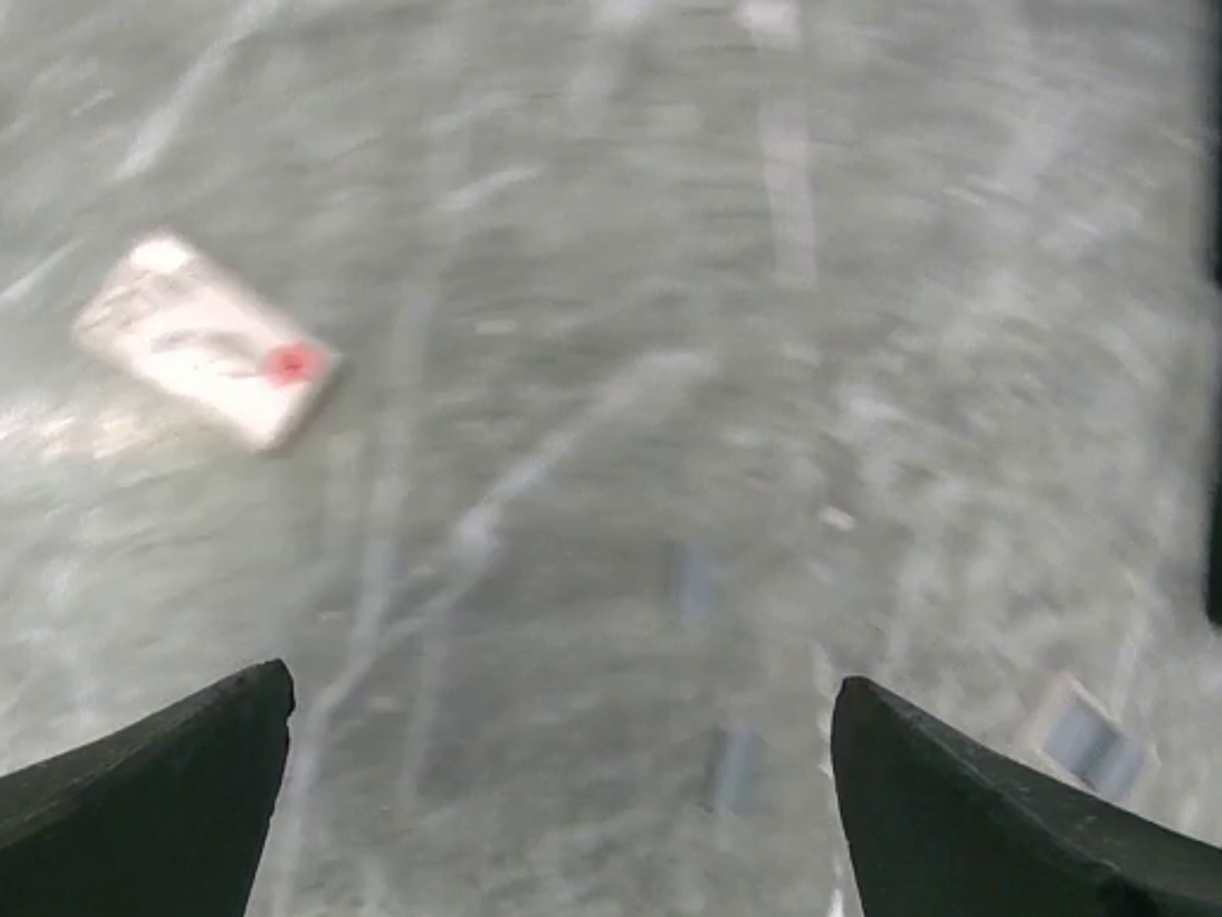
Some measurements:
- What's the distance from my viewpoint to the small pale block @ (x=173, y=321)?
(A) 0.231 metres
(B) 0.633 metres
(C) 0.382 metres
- A
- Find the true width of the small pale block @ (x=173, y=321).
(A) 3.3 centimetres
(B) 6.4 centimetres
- A
